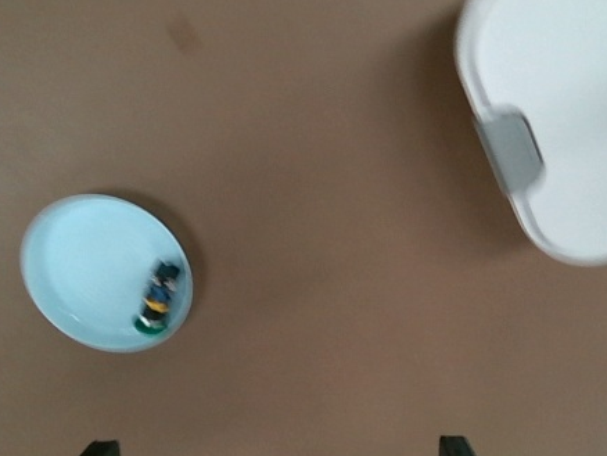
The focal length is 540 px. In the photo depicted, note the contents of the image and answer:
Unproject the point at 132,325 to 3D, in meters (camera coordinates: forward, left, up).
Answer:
(0.627, 0.199, -0.113)

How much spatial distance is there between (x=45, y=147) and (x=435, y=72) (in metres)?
0.407

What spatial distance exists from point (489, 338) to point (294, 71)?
14.57 inches

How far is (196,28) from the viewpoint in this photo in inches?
20.53

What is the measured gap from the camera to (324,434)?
0.670 metres

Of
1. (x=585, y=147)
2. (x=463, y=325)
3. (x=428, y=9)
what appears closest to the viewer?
(x=585, y=147)

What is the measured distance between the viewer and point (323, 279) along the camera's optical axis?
60.0cm

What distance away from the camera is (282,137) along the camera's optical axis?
55.1 cm

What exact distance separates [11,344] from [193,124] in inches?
14.11

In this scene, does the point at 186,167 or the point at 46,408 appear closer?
the point at 186,167

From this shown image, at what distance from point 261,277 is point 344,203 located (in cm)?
12.7

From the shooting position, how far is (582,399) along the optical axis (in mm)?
634

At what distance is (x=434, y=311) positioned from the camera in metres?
0.605

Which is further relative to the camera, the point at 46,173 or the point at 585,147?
the point at 46,173

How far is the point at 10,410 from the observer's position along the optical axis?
68.3cm

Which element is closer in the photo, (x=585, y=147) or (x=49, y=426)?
(x=585, y=147)

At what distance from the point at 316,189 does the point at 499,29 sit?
25.4cm

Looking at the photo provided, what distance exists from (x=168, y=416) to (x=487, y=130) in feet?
1.701

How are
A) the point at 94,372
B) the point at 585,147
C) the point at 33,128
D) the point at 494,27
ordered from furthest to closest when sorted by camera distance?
the point at 94,372, the point at 33,128, the point at 585,147, the point at 494,27

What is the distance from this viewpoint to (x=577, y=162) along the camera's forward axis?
0.389 m

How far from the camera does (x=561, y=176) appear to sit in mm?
393

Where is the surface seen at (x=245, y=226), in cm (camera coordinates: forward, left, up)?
(58.4, 6.2, 0.1)

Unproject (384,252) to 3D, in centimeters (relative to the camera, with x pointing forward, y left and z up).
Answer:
(58.6, -8.9, -2.8)
